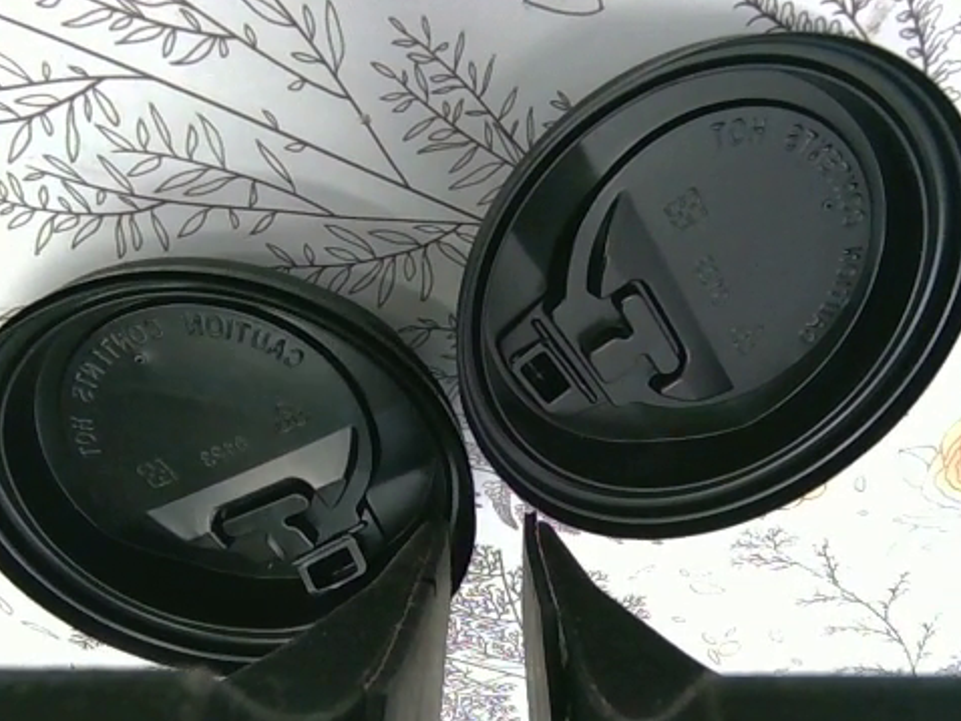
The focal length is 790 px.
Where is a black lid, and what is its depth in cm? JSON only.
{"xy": [722, 276], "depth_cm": 14.2}
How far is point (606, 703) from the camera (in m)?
0.064
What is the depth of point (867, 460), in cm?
18.7
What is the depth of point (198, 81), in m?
0.118
